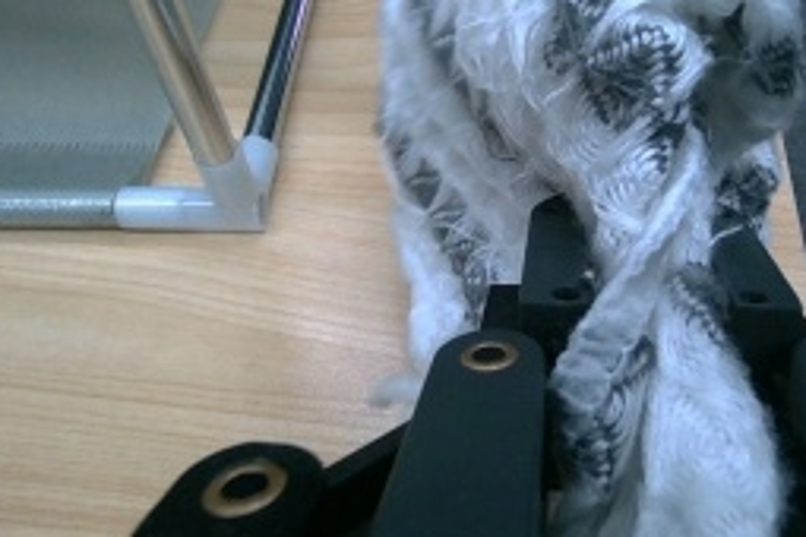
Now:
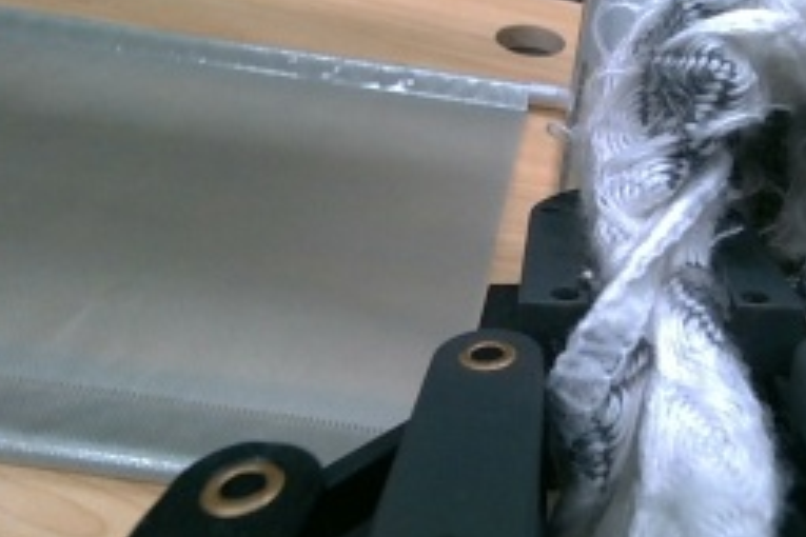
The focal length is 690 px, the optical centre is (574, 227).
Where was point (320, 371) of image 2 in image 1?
out of view
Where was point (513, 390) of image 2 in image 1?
on the gripper
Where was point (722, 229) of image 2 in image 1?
moved
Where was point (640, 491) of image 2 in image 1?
moved
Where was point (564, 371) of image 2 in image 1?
moved
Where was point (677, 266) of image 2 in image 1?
moved
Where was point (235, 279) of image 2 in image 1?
out of view
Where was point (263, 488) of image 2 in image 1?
on the gripper
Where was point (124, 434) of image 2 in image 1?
out of view
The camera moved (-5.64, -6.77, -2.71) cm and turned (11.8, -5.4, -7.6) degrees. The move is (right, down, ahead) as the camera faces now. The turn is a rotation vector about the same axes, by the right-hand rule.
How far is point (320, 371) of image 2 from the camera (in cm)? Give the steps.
Match in image 1: out of view, so can't triangulate
Depth ~ 25.0 cm
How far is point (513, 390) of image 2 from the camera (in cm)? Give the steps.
Match in image 1: it moves with the camera, so can't triangulate
Depth ~ 6.9 cm
